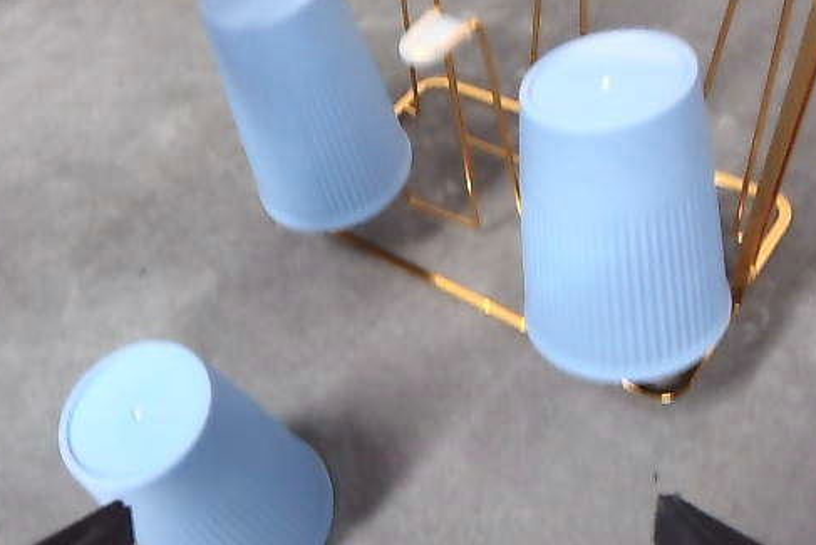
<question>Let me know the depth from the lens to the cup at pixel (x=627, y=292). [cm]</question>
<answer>26.8 centimeters</answer>
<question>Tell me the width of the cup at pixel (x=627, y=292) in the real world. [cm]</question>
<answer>6.5 centimeters</answer>
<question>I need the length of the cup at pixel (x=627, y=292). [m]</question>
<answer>0.127 meters</answer>
